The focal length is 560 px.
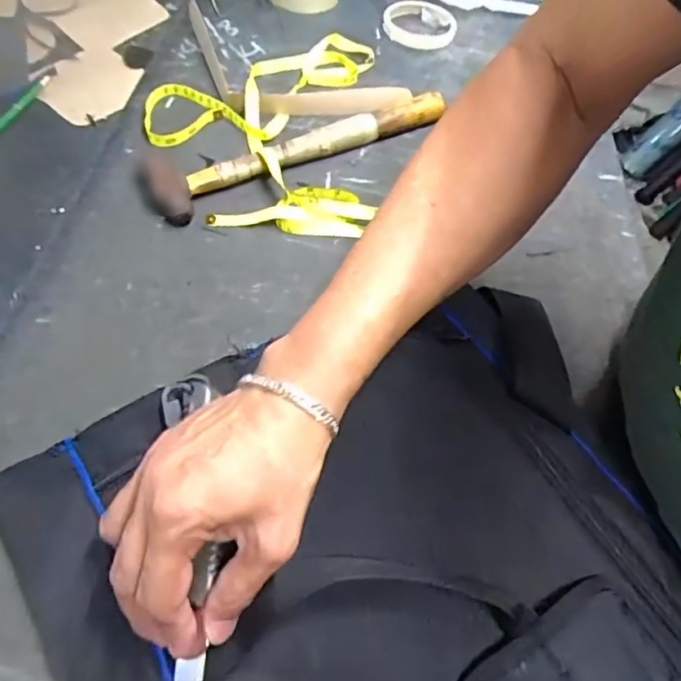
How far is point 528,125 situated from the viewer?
29.3 cm

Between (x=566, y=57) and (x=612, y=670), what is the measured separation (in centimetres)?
32.0

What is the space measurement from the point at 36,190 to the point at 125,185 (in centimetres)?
8.9

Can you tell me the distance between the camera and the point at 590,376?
16.80 inches

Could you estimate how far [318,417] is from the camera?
28.2 cm

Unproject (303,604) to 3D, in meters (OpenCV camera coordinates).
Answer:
(-0.021, 0.148, 0.314)

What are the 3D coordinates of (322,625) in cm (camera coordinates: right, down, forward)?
(-1.0, 15.8, 31.1)

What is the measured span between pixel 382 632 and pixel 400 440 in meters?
0.111

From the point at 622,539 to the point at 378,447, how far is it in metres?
0.153

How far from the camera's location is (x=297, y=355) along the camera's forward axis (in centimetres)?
29.4

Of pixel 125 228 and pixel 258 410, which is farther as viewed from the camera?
pixel 125 228

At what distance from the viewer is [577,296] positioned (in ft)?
1.537

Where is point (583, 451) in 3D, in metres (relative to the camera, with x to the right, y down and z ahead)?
(0.155, 0.071, 0.357)

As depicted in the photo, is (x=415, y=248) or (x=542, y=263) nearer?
(x=415, y=248)

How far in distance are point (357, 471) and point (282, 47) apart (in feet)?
1.702

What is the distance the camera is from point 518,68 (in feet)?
0.956

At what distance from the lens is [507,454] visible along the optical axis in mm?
358

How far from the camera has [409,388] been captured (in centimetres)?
37.6

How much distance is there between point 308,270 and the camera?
0.459 meters

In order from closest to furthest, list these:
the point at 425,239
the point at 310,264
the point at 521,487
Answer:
the point at 425,239 < the point at 521,487 < the point at 310,264

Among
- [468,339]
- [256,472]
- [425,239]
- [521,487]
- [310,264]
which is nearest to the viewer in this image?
[256,472]

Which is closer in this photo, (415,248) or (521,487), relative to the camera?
(415,248)

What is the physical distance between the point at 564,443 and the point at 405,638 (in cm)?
15.4
